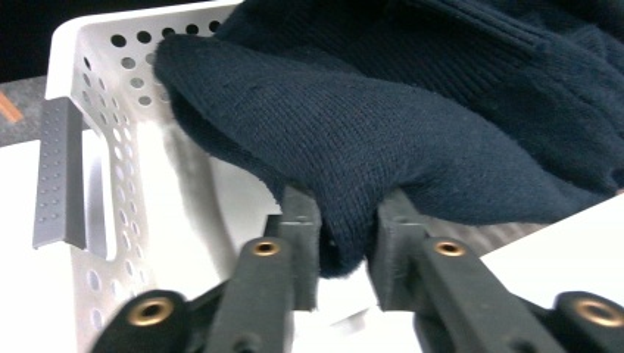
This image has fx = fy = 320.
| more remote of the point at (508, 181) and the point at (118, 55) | the point at (118, 55) |
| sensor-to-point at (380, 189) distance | 0.087 metres |
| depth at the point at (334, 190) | 0.086 metres |
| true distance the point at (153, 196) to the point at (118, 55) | 0.094 metres |
